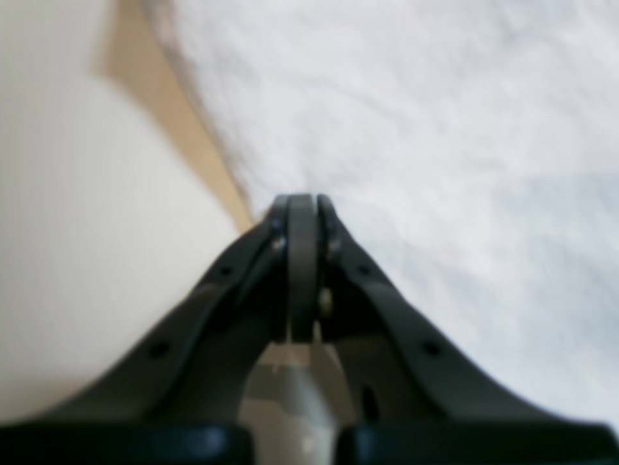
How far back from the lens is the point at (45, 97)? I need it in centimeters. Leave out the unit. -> 14.3
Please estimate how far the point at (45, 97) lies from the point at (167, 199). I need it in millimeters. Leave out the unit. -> 72
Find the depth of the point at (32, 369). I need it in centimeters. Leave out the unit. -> 14.9
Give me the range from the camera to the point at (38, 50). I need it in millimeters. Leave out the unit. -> 141
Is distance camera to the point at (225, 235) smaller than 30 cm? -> yes
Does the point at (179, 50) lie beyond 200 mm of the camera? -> no
